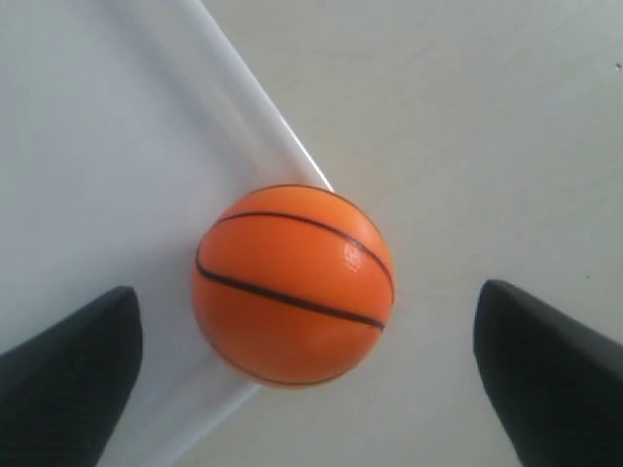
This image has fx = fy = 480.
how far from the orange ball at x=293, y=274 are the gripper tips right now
17 millimetres.
